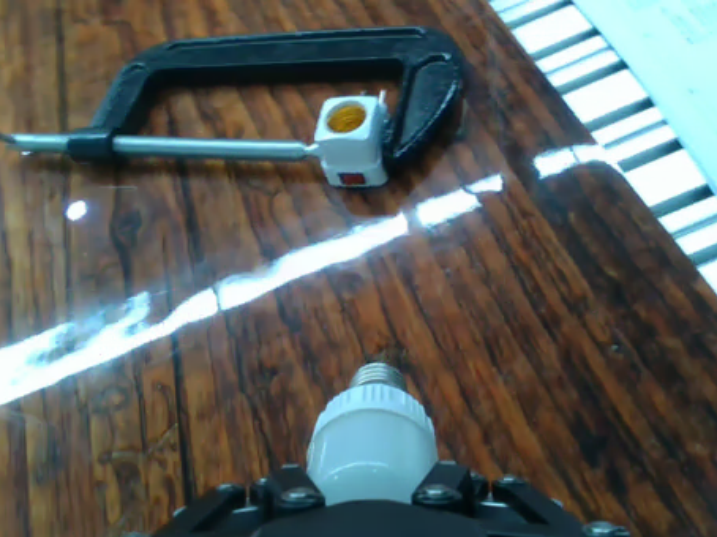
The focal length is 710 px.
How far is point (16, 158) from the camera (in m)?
0.606
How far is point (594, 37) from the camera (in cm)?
52.2
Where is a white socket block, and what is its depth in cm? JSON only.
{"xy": [348, 150], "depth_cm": 47.2}
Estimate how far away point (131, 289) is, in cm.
49.9
